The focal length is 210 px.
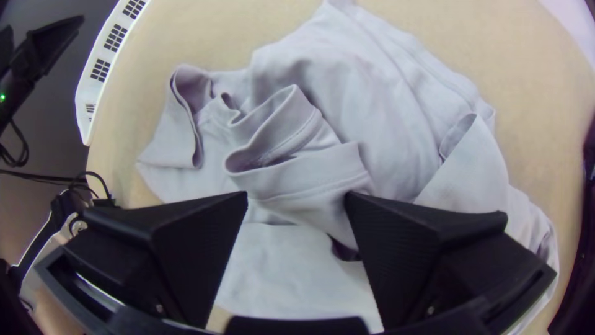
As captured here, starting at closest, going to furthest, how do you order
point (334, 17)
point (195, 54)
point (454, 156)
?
point (454, 156), point (334, 17), point (195, 54)

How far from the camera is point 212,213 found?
0.069 meters

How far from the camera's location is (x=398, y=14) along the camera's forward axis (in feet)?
0.551

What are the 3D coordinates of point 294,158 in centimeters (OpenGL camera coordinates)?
(-0.2, -0.9, -11.3)

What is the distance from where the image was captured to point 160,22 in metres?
0.290

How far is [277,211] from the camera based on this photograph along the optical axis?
0.355ft

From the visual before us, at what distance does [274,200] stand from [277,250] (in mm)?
96

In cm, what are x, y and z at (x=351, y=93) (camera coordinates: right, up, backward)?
(3.2, 2.9, -12.4)

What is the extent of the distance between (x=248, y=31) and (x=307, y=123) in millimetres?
164

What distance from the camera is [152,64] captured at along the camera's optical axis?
0.272 metres

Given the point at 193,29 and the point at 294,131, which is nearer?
the point at 294,131

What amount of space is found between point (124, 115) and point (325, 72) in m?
0.364

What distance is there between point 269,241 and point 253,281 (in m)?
0.053

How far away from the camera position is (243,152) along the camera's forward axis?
0.115m

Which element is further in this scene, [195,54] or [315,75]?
[195,54]

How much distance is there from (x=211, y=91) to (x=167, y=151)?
0.084m

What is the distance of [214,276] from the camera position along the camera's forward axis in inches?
2.65

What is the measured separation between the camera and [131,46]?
1.040 feet

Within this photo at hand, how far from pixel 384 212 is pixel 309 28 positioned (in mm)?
161

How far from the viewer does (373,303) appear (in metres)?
0.145

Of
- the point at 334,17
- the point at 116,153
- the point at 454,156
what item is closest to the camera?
the point at 454,156

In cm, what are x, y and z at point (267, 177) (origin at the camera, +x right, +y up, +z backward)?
(-1.5, -1.7, -10.4)

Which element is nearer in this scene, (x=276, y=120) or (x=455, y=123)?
(x=276, y=120)
